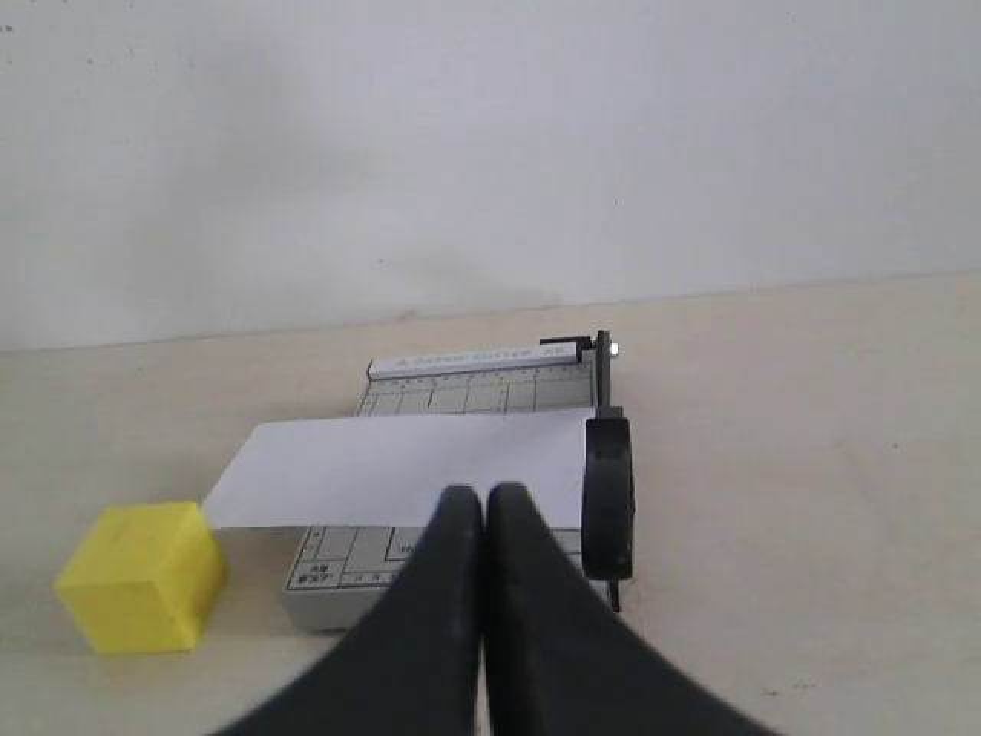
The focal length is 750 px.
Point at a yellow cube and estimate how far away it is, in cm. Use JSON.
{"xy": [141, 581], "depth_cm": 41.5}
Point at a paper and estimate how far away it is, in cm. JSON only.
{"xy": [359, 471], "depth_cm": 49.9}
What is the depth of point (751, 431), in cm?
52.3
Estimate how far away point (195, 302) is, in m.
0.777
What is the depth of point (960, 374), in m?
0.535
